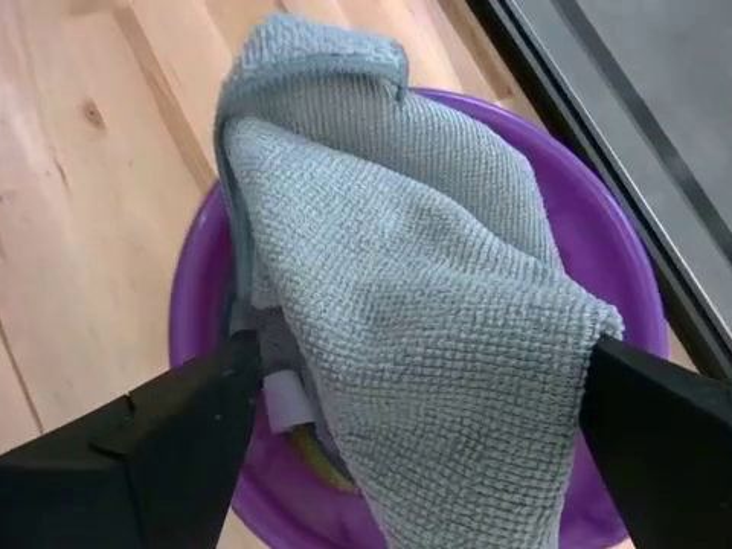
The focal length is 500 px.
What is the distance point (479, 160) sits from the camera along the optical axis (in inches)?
5.20

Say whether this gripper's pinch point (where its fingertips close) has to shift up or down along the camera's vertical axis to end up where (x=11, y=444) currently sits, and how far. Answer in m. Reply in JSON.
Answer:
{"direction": "down", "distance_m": 0.065}

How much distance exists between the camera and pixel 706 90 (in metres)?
1.576

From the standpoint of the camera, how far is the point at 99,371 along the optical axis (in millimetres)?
259

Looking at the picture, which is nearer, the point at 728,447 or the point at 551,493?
the point at 728,447

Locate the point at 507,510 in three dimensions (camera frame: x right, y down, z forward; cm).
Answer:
(2.7, 4.6, 9.6)

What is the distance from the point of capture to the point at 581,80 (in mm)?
1486

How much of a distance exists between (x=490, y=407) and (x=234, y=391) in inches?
1.91

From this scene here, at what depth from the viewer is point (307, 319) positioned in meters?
0.107

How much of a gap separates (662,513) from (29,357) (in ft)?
0.922

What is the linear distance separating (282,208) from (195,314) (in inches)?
1.96

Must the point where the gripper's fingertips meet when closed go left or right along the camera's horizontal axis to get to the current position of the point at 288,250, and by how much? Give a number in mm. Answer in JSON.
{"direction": "left", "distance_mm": 30}

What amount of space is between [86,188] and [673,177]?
160.3 cm

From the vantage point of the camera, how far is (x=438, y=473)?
0.100 metres

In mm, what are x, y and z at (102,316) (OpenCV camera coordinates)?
(-140, 22, 266)

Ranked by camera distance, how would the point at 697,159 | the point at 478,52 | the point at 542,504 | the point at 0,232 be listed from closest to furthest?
1. the point at 542,504
2. the point at 0,232
3. the point at 478,52
4. the point at 697,159

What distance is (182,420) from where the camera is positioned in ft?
0.234

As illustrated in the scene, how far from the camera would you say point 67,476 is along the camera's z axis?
0.049 meters

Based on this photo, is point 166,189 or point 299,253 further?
point 166,189

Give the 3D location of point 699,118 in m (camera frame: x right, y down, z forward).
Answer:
(1.055, -0.495, 1.536)

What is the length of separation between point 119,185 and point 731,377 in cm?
39.8

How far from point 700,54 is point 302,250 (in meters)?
2.019

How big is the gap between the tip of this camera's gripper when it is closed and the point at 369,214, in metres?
0.036

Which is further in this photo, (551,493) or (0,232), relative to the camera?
(0,232)

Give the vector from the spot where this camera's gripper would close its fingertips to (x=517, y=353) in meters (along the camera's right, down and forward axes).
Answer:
(0.017, -0.003, -0.014)

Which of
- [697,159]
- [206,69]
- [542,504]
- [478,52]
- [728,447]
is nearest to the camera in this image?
[728,447]

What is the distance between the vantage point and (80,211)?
0.279 meters
